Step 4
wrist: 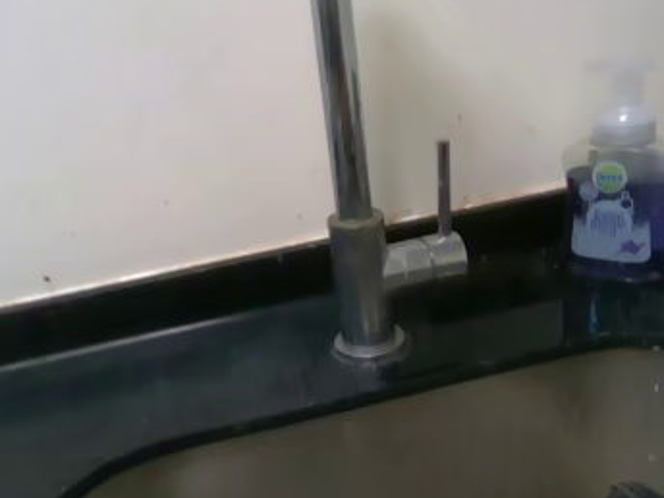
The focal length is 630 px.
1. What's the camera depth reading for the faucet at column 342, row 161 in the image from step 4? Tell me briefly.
40.8 cm, roughly.
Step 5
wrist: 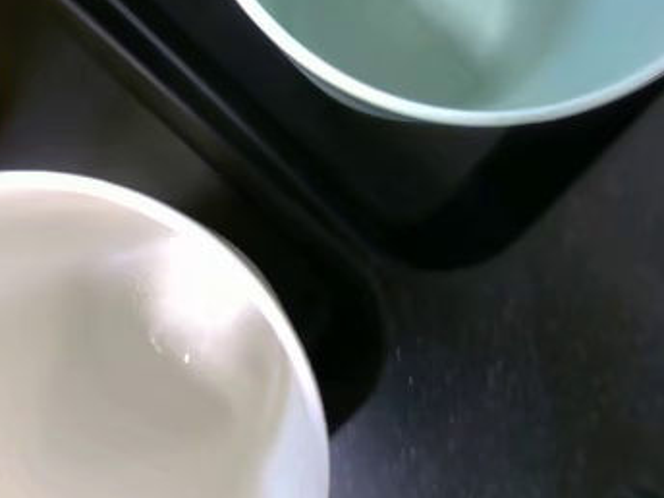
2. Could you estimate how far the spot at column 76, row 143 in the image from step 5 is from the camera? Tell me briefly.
Roughly 15.6 cm from the viewpoint.
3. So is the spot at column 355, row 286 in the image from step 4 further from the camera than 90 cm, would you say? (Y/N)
N
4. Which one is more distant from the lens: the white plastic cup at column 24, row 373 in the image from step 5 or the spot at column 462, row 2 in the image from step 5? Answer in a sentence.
My answer is the spot at column 462, row 2 in the image from step 5.
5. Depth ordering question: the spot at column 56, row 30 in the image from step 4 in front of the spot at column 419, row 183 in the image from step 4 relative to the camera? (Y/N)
Y
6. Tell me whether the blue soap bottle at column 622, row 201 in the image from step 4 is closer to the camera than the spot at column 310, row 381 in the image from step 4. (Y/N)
N
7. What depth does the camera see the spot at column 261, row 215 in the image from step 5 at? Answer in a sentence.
I'd say 16.0 cm.
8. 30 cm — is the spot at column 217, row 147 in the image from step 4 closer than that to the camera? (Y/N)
N
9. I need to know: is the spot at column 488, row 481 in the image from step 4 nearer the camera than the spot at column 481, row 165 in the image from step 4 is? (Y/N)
Y
